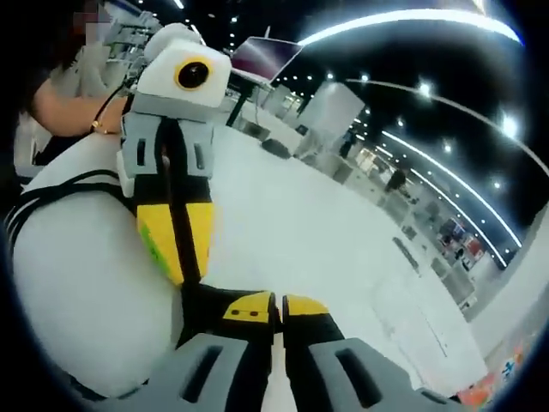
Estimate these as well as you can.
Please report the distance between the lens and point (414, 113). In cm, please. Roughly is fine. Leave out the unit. 293
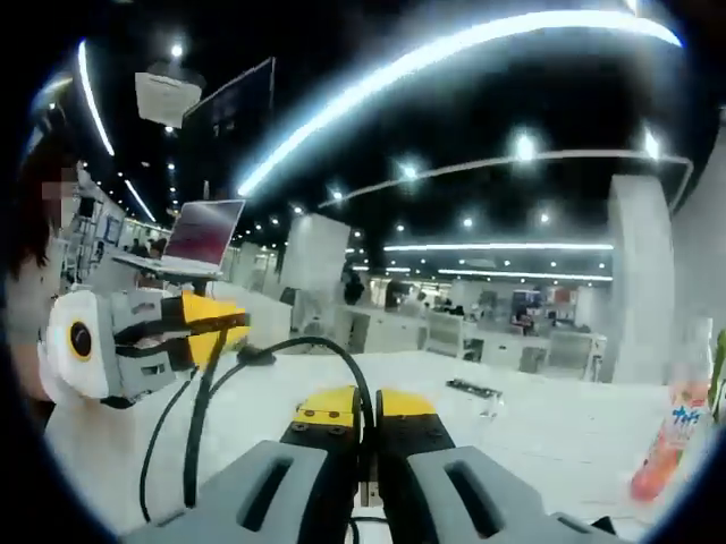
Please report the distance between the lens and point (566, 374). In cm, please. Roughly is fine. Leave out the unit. 138
